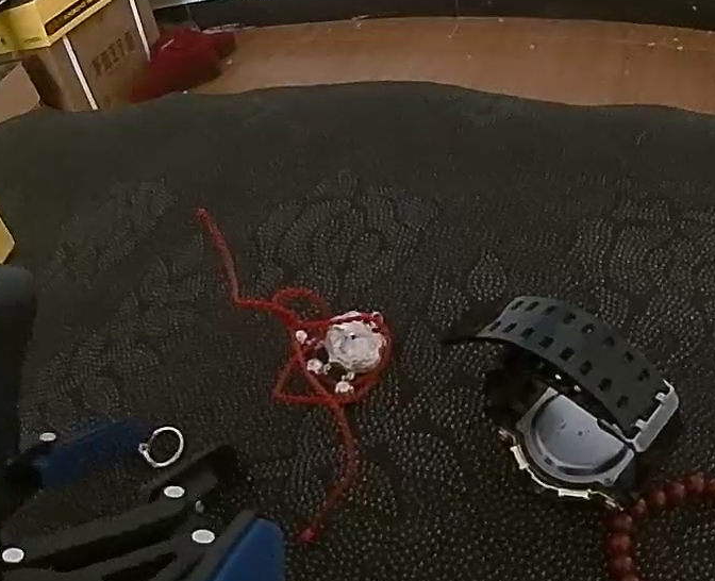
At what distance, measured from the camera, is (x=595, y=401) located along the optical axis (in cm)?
17.1

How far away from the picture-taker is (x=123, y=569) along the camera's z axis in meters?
0.160

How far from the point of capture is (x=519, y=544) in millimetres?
205

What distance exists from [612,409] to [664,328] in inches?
3.90

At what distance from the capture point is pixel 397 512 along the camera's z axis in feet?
0.736

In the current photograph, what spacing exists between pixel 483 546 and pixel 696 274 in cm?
15.7

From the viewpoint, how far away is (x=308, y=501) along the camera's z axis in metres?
0.237

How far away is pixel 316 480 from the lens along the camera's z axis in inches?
9.53

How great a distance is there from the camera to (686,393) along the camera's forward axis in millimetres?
226

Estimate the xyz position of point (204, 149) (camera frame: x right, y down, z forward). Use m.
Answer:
(-0.107, -0.094, 0.429)

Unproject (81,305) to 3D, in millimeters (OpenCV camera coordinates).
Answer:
(-161, 6, 351)

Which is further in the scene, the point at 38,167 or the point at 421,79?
the point at 421,79

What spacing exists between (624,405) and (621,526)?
0.172 ft

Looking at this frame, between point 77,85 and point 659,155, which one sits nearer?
point 659,155

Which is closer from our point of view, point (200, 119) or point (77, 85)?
point (200, 119)

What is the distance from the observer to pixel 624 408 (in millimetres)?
170

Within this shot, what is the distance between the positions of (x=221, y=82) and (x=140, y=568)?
1516mm
